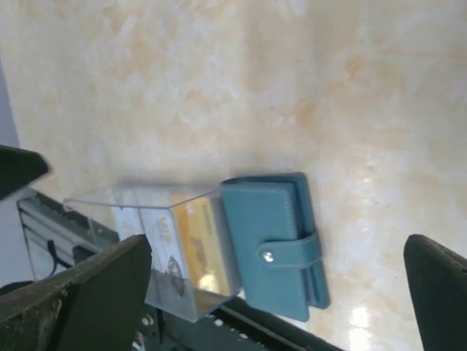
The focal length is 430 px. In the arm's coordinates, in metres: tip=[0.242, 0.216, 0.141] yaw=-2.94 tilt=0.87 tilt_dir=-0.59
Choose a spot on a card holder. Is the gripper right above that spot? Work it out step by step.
Card holder: pixel (265, 199)
Spot straight below the gripper: (426, 169)
Gap right in the image ≈ -0.110 m
Gap up in the image ≈ -0.039 m
Image right, in the arm's axes = (cos(yaw), sin(yaw)) = (cos(-2.94), sin(-2.94)) = (-0.980, -0.200)
Image up, in the arm's axes = (-sin(yaw), cos(yaw)) = (0.200, -0.980)
Move = gap right × image right + gap up × image up = -0.110 × (-0.980, -0.200) + (-0.039) × (0.200, -0.980) = (0.100, 0.060) m
Goal = tip + move = (0.242, 0.216) + (0.100, 0.060) = (0.342, 0.276) m
Length of the move = √(0.100² + 0.060²) = 0.117 m
Lined up (within 0.02 m)? 0.117 ≥ 0.02, so no
